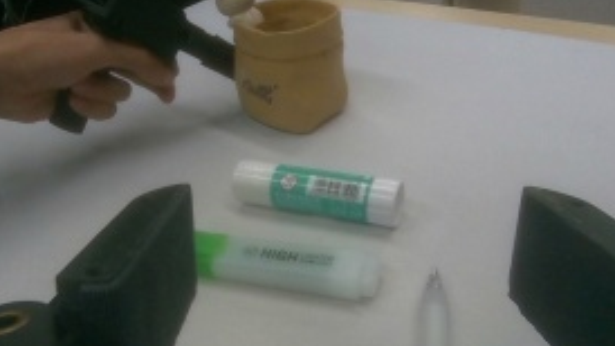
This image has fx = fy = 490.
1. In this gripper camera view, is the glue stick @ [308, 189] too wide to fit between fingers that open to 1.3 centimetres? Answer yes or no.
yes
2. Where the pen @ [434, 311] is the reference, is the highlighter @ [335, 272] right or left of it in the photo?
left
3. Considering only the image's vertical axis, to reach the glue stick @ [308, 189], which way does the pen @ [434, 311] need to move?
up
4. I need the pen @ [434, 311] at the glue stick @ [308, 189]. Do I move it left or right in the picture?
left
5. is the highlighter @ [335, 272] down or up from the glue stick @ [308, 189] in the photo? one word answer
down
